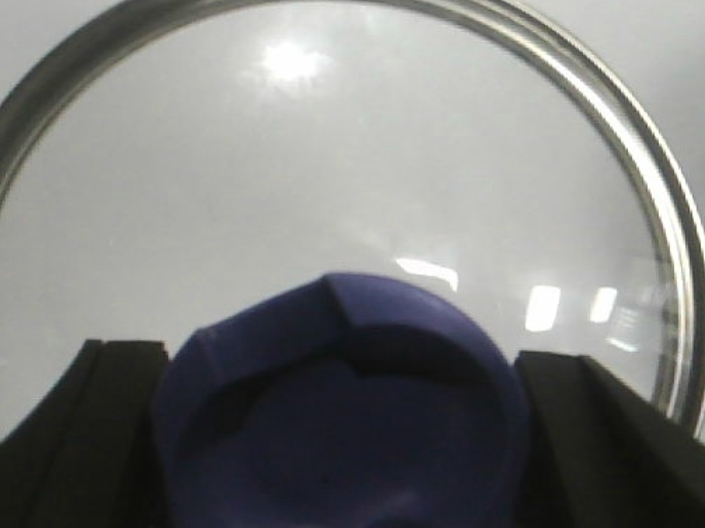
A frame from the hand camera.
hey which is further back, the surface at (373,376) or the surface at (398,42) the surface at (398,42)
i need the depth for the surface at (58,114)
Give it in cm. 16.4 centimetres
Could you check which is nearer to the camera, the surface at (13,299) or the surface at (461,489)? the surface at (461,489)
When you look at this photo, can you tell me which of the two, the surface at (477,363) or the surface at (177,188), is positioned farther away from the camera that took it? the surface at (177,188)
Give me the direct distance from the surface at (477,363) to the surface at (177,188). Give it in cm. 22.2 centimetres
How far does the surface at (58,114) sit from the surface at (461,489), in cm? 12.9 centimetres
